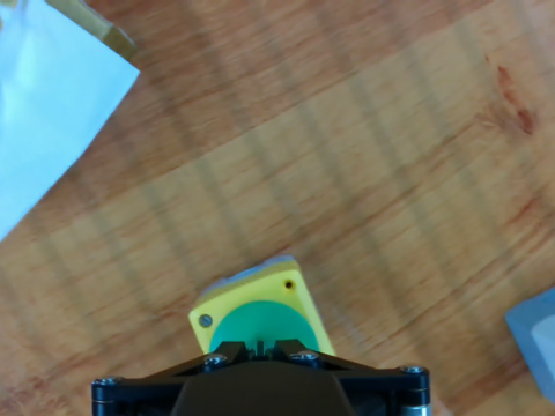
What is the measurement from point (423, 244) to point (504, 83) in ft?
0.404

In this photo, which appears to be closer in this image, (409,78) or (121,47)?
(121,47)

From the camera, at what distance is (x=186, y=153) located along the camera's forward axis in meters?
0.362

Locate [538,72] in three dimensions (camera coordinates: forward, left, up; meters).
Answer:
(0.366, -0.179, 0.093)

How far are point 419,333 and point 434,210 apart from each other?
0.088 m

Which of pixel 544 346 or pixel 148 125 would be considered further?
pixel 148 125

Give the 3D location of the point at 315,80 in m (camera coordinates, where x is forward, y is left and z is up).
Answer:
(0.362, -0.026, 0.088)

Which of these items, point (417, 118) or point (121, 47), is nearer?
point (121, 47)

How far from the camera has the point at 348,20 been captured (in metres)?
0.360

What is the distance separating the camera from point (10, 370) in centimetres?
36.4

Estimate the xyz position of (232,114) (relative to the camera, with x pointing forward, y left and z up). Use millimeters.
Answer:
(361, 31, 64)

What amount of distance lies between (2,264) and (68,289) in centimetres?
4.9

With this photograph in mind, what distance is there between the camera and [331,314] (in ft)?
1.216

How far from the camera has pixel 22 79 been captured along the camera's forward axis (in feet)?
0.978

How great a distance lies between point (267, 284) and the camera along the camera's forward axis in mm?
300

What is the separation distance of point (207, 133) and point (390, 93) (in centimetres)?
12.9

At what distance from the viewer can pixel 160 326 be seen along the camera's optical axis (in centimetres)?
36.7

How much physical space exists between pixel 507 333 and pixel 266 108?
0.233 m

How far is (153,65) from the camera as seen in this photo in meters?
0.358

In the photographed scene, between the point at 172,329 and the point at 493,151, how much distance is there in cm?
25.6

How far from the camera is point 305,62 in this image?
1.185 ft
